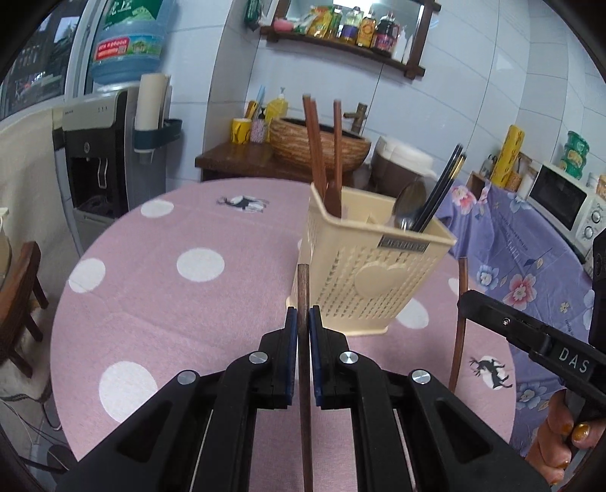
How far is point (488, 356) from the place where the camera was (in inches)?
10.62

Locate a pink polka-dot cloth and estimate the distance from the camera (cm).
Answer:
(189, 302), 25.2 cm

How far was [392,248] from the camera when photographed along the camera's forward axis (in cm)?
18.3

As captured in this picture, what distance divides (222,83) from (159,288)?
0.77 meters

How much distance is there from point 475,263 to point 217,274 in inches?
36.88

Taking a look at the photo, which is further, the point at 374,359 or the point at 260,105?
the point at 260,105

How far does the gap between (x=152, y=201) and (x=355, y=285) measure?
43.1 centimetres

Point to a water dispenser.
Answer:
(97, 151)

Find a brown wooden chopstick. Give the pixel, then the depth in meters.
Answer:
[304, 287], 0.132 meters

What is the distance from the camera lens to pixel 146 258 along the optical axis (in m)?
0.28

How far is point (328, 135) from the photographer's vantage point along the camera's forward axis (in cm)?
63.9

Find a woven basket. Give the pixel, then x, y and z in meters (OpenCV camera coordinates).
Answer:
(293,144), at (-0.032, -0.349, 0.681)

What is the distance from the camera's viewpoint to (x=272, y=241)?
387 mm

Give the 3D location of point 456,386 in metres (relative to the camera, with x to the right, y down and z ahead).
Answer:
(0.207, 0.180, 0.224)

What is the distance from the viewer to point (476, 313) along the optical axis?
11.3 centimetres

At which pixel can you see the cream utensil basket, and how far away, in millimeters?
[364, 280], 203 millimeters

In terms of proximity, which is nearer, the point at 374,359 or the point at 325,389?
the point at 325,389

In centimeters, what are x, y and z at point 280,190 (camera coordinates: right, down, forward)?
(-5.7, -15.9, 56.6)

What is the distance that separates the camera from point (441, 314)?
33.3 centimetres

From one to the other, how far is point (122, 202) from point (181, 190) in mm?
307

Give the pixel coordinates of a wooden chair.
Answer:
(23, 295)

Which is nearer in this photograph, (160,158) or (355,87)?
(160,158)

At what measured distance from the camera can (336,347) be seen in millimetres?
84
